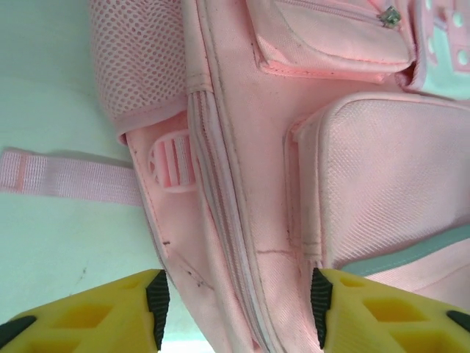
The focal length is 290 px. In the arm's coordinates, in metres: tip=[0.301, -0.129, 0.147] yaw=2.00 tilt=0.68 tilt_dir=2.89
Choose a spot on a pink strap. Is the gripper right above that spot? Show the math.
Pink strap: pixel (28, 173)
Going straight down, the gripper lands at: (205, 263)
Offset right in the image: about -0.080 m
Offset up in the image: about 0.044 m
Image right, in the arm's axes = (cos(yaw), sin(yaw)) = (cos(2.00), sin(2.00)) = (-0.416, 0.909)
Image up, in the arm's axes = (-sin(yaw), cos(yaw)) = (-0.909, -0.416)
Move = offset right * image right + offset up * image up = -0.080 * (-0.416, 0.909) + 0.044 * (-0.909, -0.416) = (-0.007, -0.091) m
Goal = tip + move = (0.301, -0.129) + (-0.007, -0.091) = (0.294, -0.220) m
Length of the move = sqrt((-0.007)^2 + (-0.091)^2) = 0.091 m
Lined up (within 0.02 m)? 0.091 >= 0.02, so no
